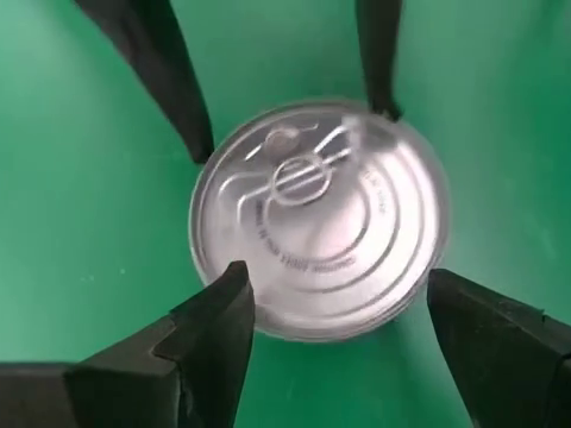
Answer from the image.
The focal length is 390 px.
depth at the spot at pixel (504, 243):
14.5 cm
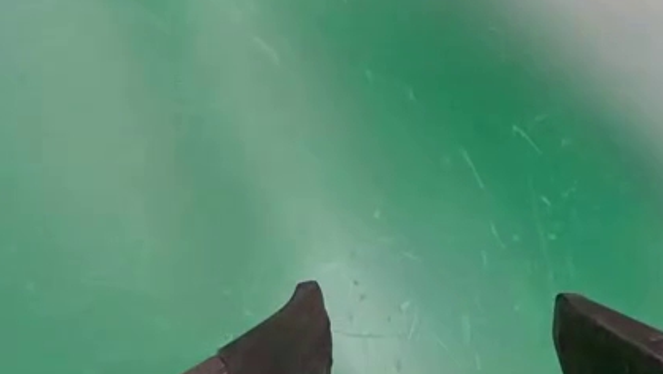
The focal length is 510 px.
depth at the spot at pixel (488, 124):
24.8 cm
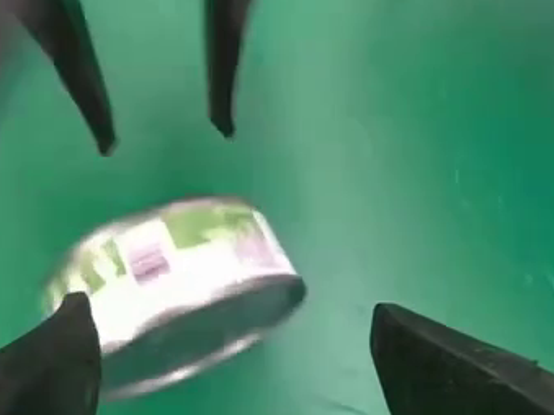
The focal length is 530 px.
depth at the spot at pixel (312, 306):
22.7 cm
